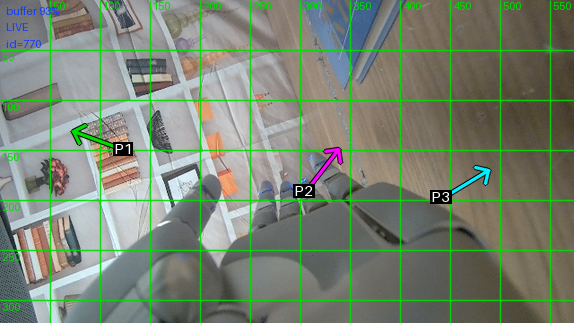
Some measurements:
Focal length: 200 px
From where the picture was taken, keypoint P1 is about 53.8cm away.
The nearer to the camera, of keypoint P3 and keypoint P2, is keypoint P3.
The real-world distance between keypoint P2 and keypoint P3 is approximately 25.1cm.
